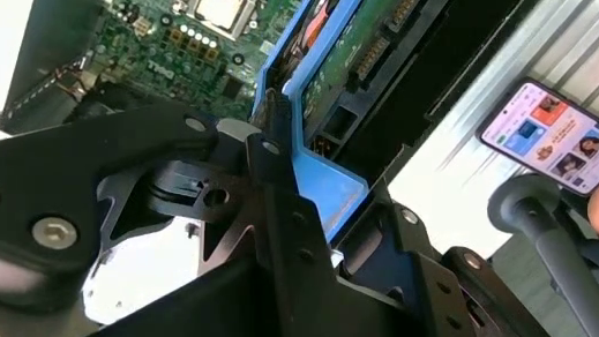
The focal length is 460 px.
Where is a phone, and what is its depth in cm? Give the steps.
Pixel: (533, 126)
Edge pixels: (537, 172), (576, 105)
Size in the image = √((576 − 537)² + (172 − 105)²) = 78 px
Actual size ≈ 7.9 cm
Distance from the camera = focal length × actual size ÷ size in the image = 460 × 7.9 ÷ 78 = 46.6 cm
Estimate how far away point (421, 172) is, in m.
0.514
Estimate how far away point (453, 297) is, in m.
0.092
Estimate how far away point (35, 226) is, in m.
0.066
